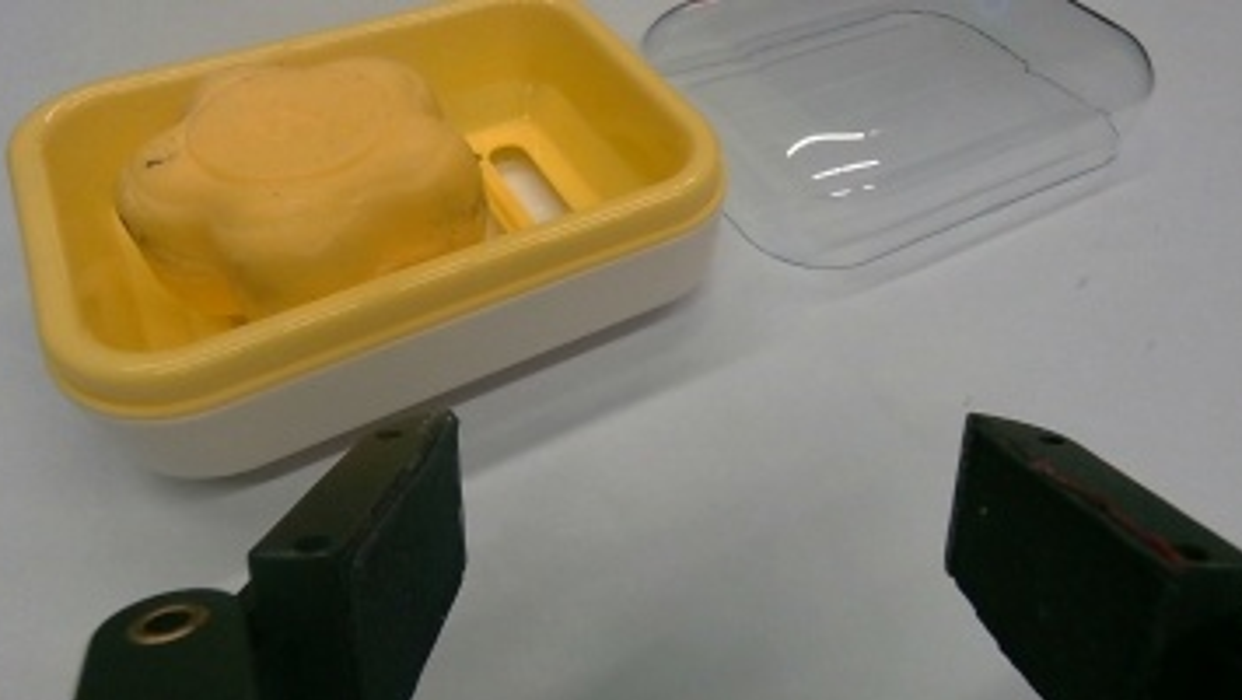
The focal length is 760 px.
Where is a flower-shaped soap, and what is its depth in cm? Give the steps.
Location: (306, 187)
Edges: (134, 233), (444, 124)
Size in pixels = sqrt((444 - 134)^2 + (233 - 124)^2) = 329 px
Real size: about 5.7 cm
Depth = focal length * real size / size in pixels = 760 * 5.7 / 329 = 13.2 cm
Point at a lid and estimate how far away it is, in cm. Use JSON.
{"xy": [904, 113], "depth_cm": 22.8}
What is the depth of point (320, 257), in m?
0.127
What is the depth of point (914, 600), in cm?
13.8
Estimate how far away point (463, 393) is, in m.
0.161
